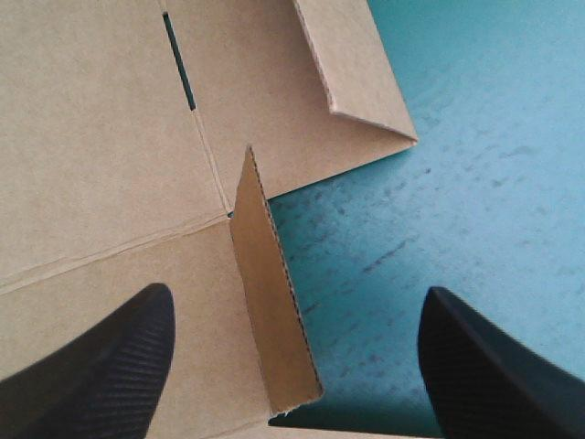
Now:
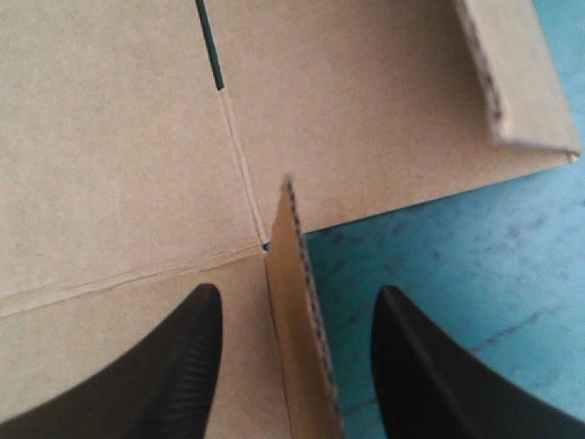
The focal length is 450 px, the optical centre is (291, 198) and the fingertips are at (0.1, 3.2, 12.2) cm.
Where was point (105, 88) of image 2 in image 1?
[105, 111]
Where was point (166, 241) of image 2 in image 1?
[156, 218]
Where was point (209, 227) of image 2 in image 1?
[188, 205]
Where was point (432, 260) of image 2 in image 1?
[340, 214]
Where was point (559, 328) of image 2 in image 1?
[418, 249]
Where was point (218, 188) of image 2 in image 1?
[194, 177]
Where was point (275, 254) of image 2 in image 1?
[239, 212]
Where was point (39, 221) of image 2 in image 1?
[53, 211]
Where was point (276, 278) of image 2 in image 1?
[240, 232]
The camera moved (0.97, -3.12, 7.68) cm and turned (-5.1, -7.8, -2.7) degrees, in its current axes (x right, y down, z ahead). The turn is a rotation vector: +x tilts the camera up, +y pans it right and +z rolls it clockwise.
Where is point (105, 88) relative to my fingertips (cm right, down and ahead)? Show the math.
In image 1: (105, 111)
Lens distortion: small
Corrected for the turn = (105, 111) rotated by (5.1, 7.8, 2.7) degrees = (175, 66)
Disparity in x = 175 - 105 = 70 px
Pixels from centre = 175 - 291 = -116 px
Depth = (focal length * move right - pixels from centre * move ahead) / disparity = (450 * 0.97 - (-116) * 7.68) / 70 = (436.5 - (-890.88)) / 70 = 1327.38 / 70 = 19.0 cm
Right of the camera = (x - centre x) * depth / focal length = (105 - 291) * 19.0 / 450 = -7.9 cm
Down from the camera = (y - centre y) * depth / focal length = (88 - 198) * 19.0 / 450 = -4.6 cm
From the fingertips = (right, down, depth) - fingertips = (-7.9, -4.6, 19.0) - (0.1, 3.2, 12.2) = (-8.0, -7.8, 6.8) cm
Between the fingers? no
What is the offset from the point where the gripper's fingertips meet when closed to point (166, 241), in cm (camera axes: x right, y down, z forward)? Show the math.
In image 1: (156, 218)
Lens distortion: small
Corrected for the turn = (156, 218) rotated by (5.1, 7.8, 2.7) degrees = (221, 173)
Disparity in y = 173 - 241 = -68 px
Pixels from centre = 173 - 198 = -25 px
Depth = (focal length * move down - pixels from centre * move ahead) / disparity = (450 * (-3.12) - (-25) * 7.68) / (-68) = (-1404 - (-192)) / (-68) = -1212 / (-68) = 17.8 cm
Right of the camera = (x - centre x) * depth / focal length = (166 - 291) * 17.8 / 450 = -4.9 cm
Down from the camera = (y - centre y) * depth / focal length = (241 - 198) * 17.8 / 450 = 1.7 cm
From the fingertips = (right, down, depth) - fingertips = (-4.9, 1.7, 17.8) - (0.1, 3.2, 12.2) = (-5.0, -1.5, 5.6) cm
Between the fingers? no
